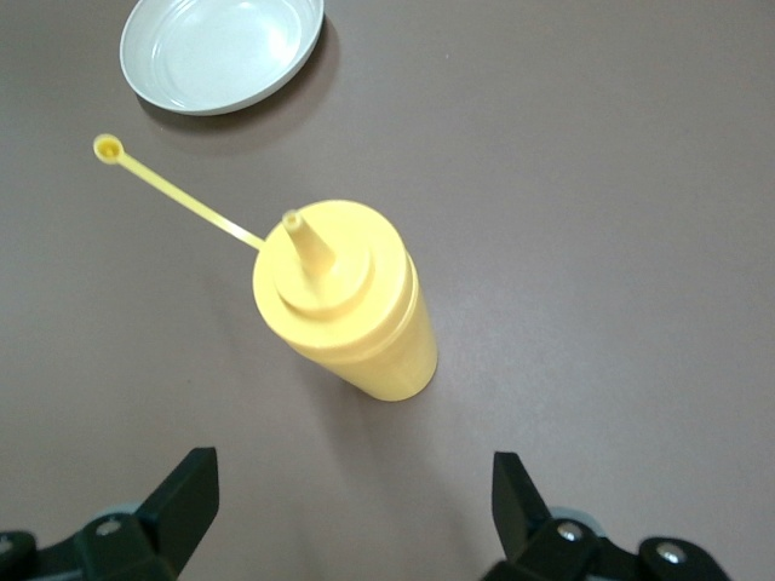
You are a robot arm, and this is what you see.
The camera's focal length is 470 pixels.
- the yellow squeeze bottle at pixel (337, 291) or the plate at pixel (197, 57) closer to end-of-arm tool: The yellow squeeze bottle
